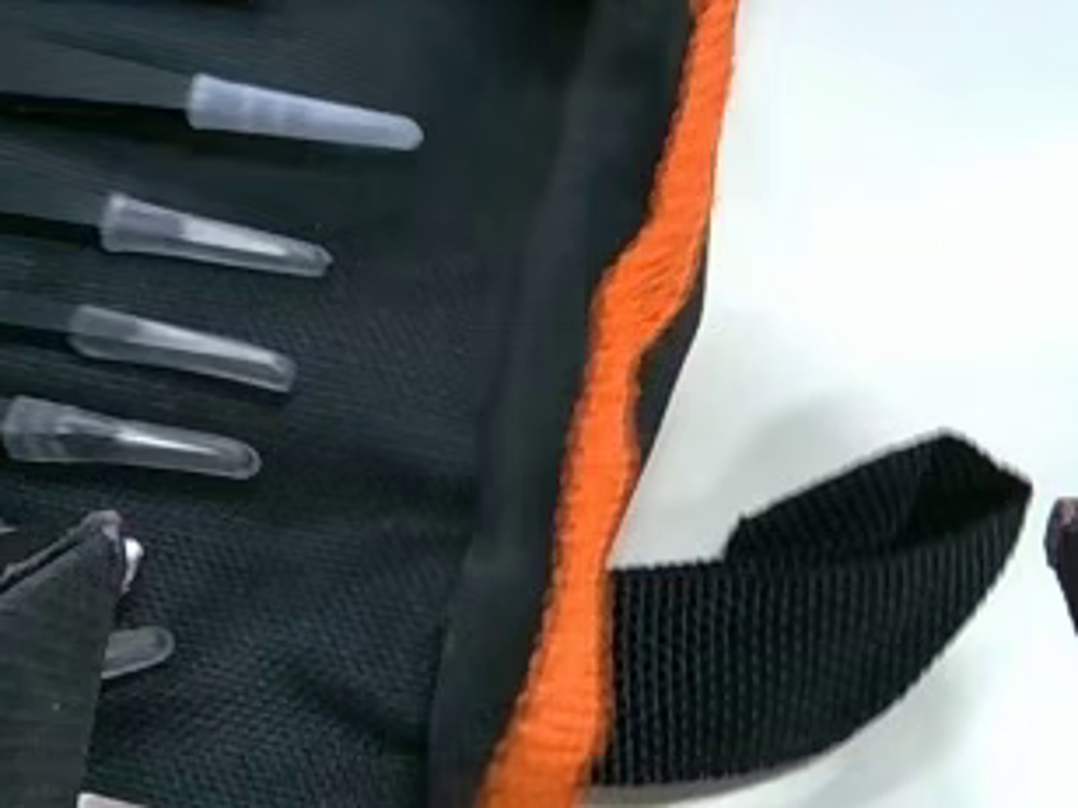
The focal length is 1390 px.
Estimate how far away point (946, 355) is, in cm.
15.1
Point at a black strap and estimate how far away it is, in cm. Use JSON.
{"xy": [757, 655], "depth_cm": 12.9}
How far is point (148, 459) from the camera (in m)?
0.130
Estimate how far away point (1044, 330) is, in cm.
15.3
